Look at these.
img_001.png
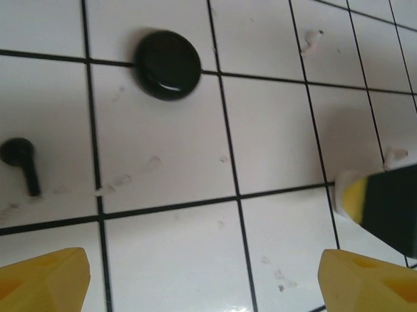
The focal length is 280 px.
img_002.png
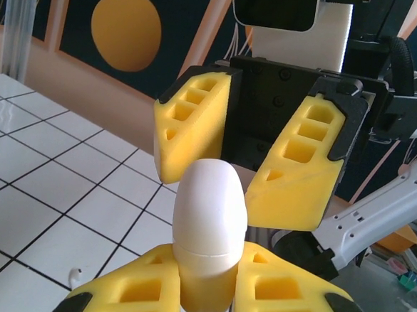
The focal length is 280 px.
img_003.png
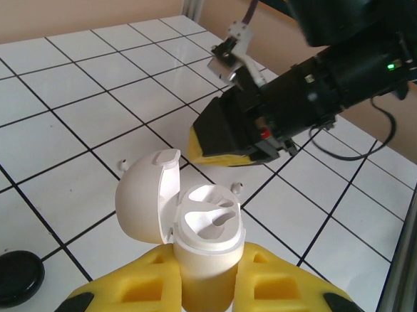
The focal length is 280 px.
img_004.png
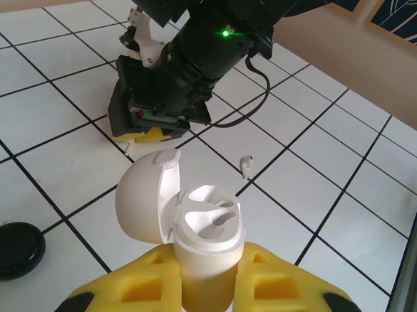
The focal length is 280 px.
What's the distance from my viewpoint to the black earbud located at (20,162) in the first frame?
143 mm
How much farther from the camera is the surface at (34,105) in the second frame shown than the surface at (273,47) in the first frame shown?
376 mm
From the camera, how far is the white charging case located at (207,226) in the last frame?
86 mm
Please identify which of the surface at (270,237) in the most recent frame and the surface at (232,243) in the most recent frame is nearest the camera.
the surface at (232,243) in the most recent frame
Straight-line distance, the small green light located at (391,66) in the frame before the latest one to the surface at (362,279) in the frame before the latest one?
275 mm
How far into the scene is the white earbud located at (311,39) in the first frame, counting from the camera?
294 mm
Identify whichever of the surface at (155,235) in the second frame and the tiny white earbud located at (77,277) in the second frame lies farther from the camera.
the surface at (155,235) in the second frame
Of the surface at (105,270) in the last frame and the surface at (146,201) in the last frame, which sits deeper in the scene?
the surface at (105,270) in the last frame
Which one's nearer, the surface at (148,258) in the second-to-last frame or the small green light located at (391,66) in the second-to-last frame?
the surface at (148,258) in the second-to-last frame
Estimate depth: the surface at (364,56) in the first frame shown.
338 mm
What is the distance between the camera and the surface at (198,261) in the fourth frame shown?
74 mm
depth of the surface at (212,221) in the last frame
88 mm
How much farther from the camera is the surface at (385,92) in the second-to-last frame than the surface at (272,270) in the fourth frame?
164 mm
